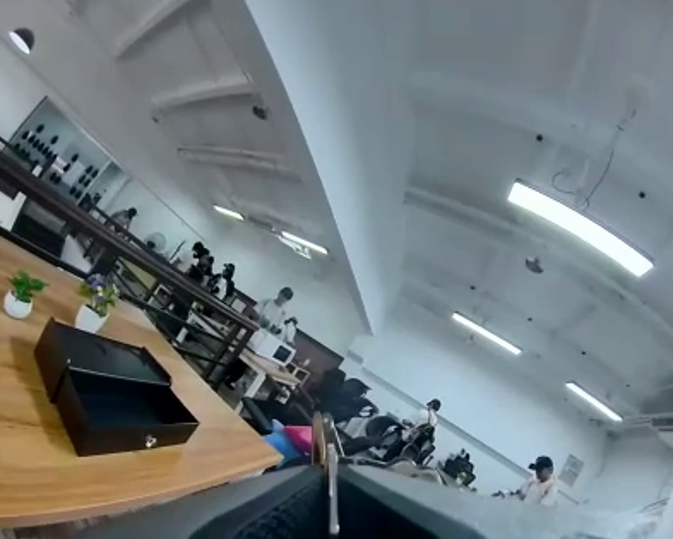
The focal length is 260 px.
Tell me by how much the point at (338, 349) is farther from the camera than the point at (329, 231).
2.37 m
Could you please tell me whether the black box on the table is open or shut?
The black box is open.
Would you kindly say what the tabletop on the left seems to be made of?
The tabletop seems to be made of wood, or a material with a wood-like finish.
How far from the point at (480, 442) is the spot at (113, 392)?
5.04 m
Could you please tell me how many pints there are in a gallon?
There are eight pints in a gallon.
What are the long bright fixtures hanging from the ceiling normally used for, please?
They are normally used for lighting up the room.
